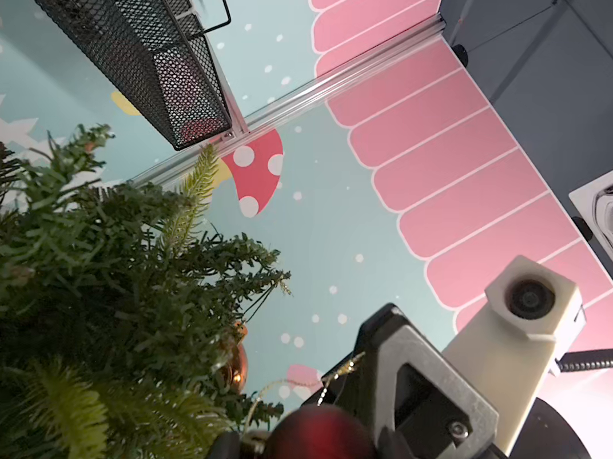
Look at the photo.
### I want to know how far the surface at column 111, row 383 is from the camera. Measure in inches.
Depth: 5.3 inches.

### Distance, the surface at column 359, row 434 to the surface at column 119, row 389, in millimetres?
I'd say 96 millimetres.

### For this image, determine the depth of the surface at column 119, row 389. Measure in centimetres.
Close to 13.3 centimetres.

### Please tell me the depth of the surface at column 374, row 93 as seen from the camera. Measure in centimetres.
I'd say 76.3 centimetres.

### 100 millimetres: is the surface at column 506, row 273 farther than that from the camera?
Yes

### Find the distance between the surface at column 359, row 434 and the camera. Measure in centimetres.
7.9 centimetres from the camera.

